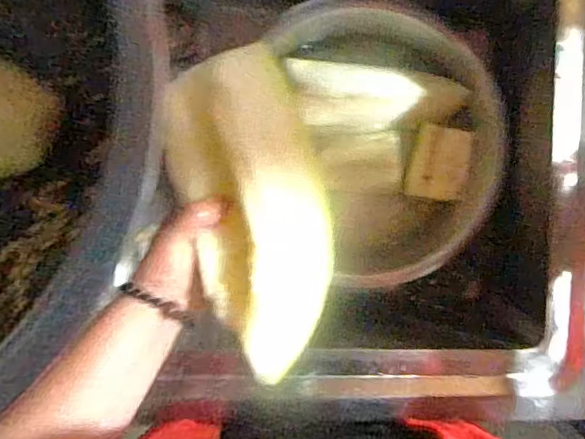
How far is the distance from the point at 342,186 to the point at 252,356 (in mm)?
326

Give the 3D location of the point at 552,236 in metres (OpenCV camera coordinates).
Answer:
(0.274, 0.019, 0.500)

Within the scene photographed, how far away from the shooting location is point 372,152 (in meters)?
0.678

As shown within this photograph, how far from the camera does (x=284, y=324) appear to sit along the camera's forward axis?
405 millimetres

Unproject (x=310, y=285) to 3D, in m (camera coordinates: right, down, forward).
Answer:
(0.017, 0.050, 0.409)

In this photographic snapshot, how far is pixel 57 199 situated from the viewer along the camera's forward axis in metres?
0.492

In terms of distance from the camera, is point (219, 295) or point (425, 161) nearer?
point (219, 295)

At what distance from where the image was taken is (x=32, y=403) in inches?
15.16

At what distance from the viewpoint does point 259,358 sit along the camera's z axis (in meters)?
0.400

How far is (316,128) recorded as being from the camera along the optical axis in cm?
66.8

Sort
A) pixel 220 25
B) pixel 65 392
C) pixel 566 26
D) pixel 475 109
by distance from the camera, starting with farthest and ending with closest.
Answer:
pixel 475 109 → pixel 220 25 → pixel 566 26 → pixel 65 392

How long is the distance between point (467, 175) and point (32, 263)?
0.482 meters

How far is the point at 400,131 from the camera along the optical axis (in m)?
0.673

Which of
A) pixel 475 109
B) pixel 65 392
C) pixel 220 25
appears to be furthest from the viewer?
pixel 475 109

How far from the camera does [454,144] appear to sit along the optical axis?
2.166ft

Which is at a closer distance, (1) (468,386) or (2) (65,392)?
(2) (65,392)

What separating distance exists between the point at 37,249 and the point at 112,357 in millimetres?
130

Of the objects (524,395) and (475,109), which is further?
(475,109)

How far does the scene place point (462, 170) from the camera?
2.159ft

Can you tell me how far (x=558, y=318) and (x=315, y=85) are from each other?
40.3cm

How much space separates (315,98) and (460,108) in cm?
19.4

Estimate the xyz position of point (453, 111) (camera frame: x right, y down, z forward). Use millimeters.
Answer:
(217, -146, 655)

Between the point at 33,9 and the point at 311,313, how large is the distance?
13.88 inches
